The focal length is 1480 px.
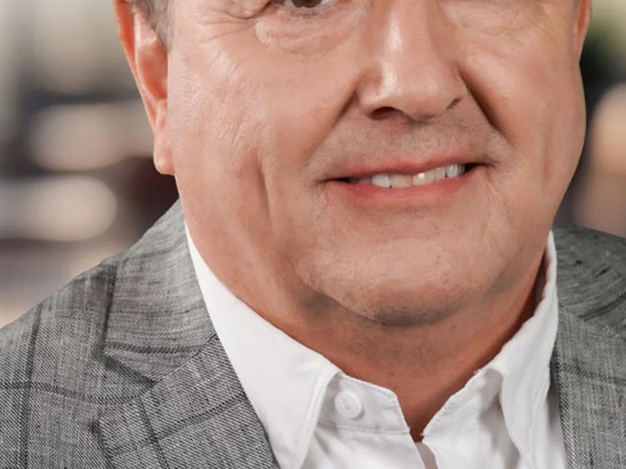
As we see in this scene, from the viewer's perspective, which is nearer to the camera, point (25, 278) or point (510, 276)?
point (510, 276)

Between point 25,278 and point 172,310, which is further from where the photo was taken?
point 25,278

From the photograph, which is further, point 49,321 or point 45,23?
point 45,23

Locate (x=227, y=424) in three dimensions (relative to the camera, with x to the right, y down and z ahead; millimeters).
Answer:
(-69, 157, 1243)

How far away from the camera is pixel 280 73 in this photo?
1.18m

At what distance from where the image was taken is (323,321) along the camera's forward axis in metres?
1.23

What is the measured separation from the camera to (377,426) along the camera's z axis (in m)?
1.29

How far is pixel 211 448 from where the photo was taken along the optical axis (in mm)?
1237

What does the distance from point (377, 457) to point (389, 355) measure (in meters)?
0.10

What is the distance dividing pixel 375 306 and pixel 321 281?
0.16ft

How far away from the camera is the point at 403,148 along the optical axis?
115 cm

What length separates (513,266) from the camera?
4.02 feet

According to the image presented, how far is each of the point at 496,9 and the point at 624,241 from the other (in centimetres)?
44

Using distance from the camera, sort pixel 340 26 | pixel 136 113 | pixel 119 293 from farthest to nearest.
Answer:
pixel 136 113 → pixel 119 293 → pixel 340 26

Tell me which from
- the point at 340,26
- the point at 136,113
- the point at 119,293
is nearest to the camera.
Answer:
the point at 340,26

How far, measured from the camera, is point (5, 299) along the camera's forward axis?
673 centimetres

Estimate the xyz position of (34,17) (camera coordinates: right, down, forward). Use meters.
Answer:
(-1.25, -0.98, 6.83)

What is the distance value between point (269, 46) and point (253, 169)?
3.9 inches

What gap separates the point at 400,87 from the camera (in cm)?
114

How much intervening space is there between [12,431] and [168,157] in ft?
0.92

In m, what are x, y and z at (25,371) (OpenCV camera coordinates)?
(-0.24, 0.11, 1.27)

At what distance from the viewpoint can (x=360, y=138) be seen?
1.15 metres

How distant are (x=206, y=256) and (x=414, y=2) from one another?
0.31 m
